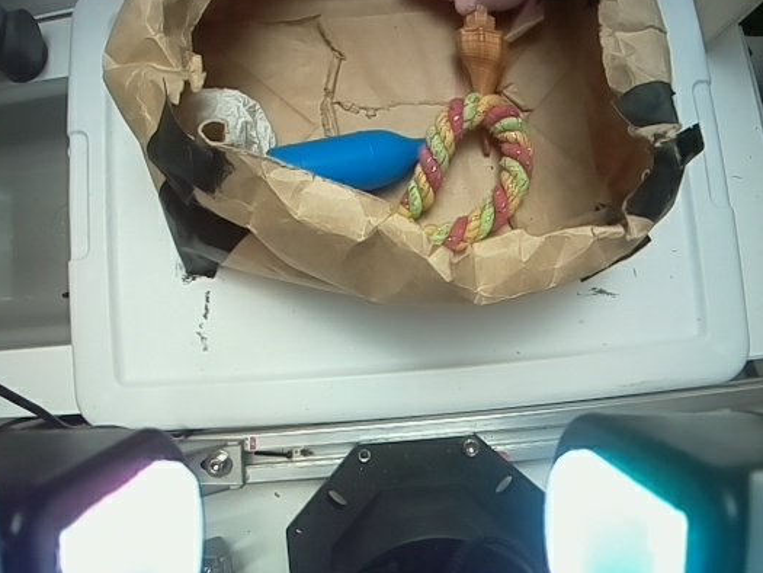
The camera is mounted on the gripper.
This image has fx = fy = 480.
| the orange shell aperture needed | 2.7 cm |
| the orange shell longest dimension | 4.7 cm |
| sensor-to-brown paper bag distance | 18.5 cm |
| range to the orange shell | 27.0 cm |
